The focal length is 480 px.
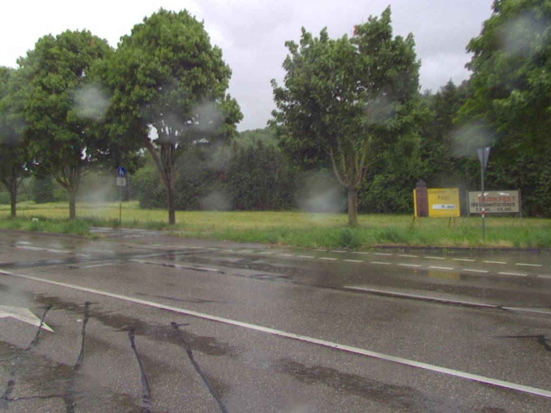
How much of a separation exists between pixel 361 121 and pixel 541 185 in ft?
84.5

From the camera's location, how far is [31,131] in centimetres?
2593

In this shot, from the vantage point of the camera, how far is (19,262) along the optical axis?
1141 cm

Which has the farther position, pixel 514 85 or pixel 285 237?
pixel 514 85

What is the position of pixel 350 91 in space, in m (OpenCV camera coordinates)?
(3.30, -5.03, 21.93)

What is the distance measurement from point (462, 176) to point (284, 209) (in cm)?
1933

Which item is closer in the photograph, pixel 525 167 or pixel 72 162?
pixel 72 162

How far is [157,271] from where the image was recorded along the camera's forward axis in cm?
985

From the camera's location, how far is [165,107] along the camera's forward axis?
69.6ft

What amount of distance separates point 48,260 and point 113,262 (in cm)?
181

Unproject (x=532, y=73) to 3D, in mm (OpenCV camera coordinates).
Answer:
(9509, -4850, 19067)

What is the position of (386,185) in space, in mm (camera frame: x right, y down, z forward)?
(10442, -1979, 47216)

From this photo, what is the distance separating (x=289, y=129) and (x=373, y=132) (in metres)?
3.96

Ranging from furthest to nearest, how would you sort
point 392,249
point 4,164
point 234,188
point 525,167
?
point 234,188, point 525,167, point 4,164, point 392,249

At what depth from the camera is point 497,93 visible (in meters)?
21.1

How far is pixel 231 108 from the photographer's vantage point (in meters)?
23.6

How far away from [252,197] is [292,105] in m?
37.5

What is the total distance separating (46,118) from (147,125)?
831 centimetres

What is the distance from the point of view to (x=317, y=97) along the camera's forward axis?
1946 centimetres

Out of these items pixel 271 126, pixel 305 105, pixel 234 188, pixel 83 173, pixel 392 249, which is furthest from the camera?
pixel 234 188

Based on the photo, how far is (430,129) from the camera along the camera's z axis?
50.4 meters

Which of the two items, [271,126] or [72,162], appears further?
[72,162]

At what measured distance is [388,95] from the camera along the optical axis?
70.8ft
